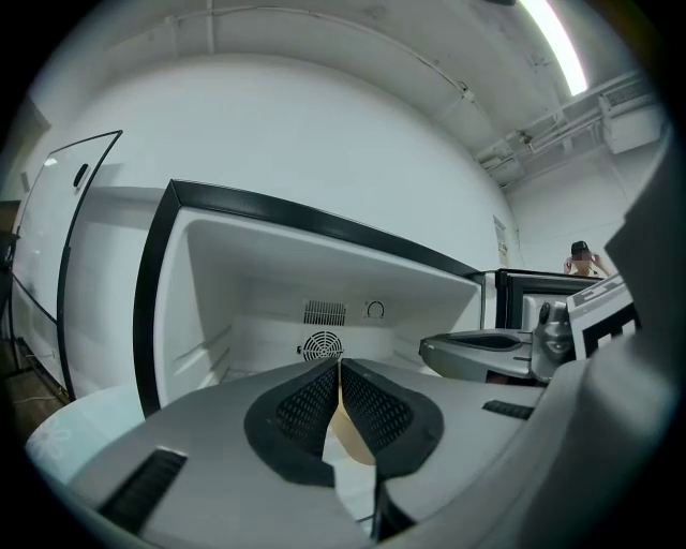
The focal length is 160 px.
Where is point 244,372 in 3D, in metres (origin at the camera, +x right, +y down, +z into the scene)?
(-0.180, 0.179, 0.244)

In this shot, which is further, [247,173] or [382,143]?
[382,143]

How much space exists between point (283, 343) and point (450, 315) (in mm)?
312

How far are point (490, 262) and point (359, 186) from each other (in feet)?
4.345

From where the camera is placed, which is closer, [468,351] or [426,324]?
[468,351]

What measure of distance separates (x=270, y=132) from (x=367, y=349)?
970 millimetres

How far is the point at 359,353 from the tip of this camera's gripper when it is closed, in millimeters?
265

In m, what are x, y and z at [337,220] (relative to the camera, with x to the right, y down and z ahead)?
(-0.005, -0.044, 0.126)

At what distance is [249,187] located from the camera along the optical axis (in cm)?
53.9

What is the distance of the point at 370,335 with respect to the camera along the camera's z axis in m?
0.359

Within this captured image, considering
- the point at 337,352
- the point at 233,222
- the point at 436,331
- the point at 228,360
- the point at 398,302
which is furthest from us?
the point at 398,302

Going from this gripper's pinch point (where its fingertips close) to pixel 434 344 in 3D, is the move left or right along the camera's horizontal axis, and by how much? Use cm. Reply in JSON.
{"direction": "right", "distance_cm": 7.8}

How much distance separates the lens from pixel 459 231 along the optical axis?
3.209 ft

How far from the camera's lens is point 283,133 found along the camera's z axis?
60.7 cm

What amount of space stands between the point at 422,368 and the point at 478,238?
4.397ft

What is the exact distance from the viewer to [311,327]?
12.27 inches

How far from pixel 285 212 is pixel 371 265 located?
90mm

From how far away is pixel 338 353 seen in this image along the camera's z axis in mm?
319

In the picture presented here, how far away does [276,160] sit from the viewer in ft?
1.919

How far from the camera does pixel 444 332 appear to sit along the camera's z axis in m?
0.256

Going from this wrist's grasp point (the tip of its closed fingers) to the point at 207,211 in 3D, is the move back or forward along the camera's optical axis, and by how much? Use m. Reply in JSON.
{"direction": "back", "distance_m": 0.021}

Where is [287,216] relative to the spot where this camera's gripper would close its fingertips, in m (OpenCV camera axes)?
(-0.048, -0.097, 0.001)

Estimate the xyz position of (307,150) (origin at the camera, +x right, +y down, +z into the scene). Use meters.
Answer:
(-0.169, -0.585, 0.641)

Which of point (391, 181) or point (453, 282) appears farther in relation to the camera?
point (391, 181)

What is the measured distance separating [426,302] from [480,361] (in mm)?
229

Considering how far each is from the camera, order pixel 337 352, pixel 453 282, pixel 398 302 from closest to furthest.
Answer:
pixel 453 282 < pixel 337 352 < pixel 398 302

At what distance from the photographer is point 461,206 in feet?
3.415
